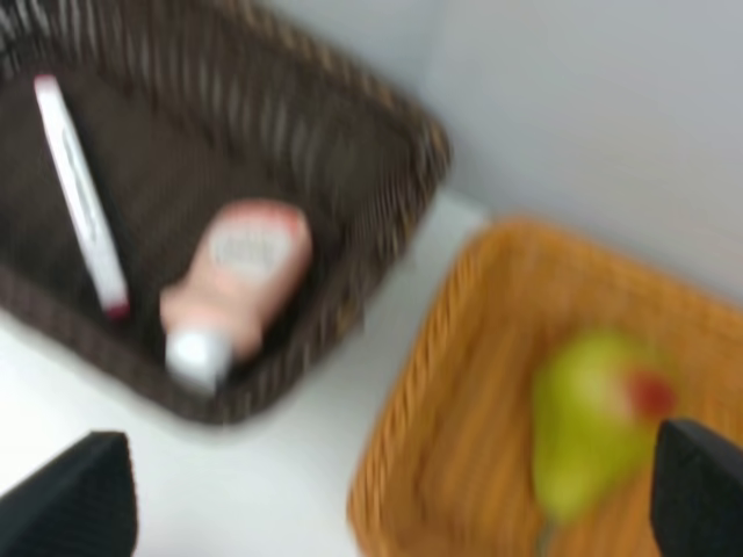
[request] In the approach direction, what's the distance between the fingertips and the pink-white marker at (81, 196)? Tell me briefly.
[reply] Roughly 28.4 cm ahead of the tips.
[request] Would moving the gripper 30 cm in its pointing direction leave it still before the small pink bottle? Return a boolean.
[reply] False
[request] Can you confirm the small pink bottle lies to the right of the end effector? Return a boolean.
[reply] False
